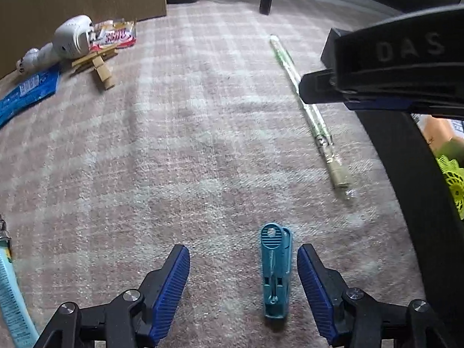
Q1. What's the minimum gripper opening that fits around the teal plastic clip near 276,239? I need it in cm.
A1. 1.5

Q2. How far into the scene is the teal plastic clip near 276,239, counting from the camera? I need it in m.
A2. 0.119

